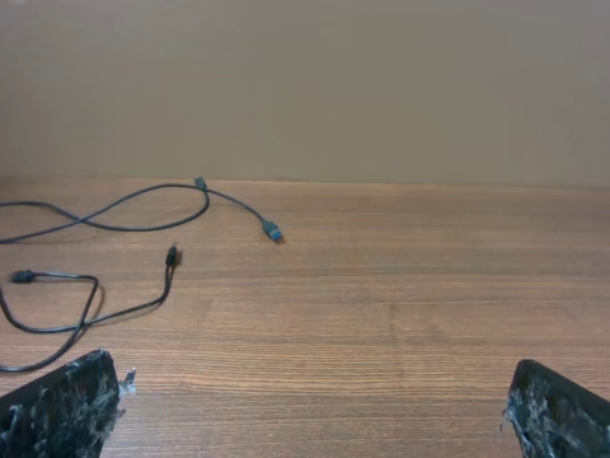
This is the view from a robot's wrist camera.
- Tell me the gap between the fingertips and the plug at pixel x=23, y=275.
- 41.8 cm
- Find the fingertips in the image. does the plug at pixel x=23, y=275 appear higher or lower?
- higher
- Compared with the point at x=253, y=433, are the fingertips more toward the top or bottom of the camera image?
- top
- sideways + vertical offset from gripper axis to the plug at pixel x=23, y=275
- left by 28.9 cm and down by 14.3 cm
